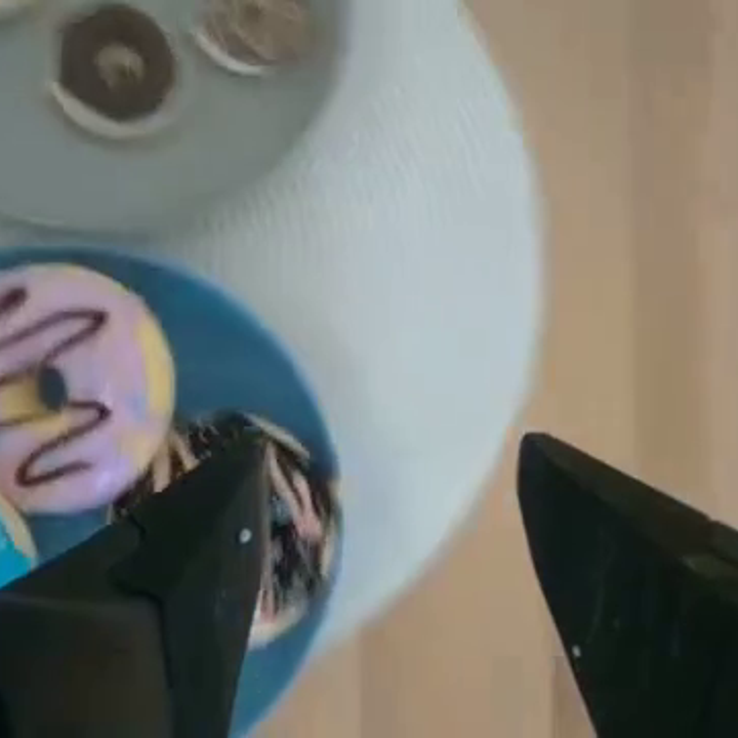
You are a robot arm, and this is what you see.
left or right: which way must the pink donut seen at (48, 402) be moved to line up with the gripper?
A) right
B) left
A
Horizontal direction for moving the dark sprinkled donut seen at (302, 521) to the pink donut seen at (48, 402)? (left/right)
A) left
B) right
A
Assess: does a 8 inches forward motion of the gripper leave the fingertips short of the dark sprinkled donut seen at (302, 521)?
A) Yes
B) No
B
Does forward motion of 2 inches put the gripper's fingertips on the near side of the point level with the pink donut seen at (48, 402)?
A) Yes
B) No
A
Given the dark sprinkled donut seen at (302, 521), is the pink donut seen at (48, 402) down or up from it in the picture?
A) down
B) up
B
